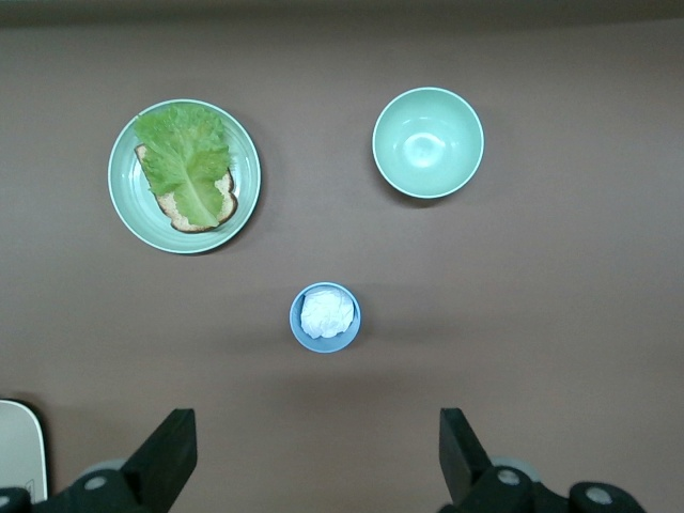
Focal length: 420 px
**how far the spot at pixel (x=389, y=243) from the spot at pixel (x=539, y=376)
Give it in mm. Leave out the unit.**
274

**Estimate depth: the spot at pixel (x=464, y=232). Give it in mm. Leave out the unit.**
556

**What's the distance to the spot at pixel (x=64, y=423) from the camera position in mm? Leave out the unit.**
575

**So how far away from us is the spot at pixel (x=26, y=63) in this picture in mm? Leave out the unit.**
557

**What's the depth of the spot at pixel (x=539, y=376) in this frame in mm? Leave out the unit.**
562

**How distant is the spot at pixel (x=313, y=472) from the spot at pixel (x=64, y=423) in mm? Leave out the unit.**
355

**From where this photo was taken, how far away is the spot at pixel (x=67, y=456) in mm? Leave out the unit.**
576

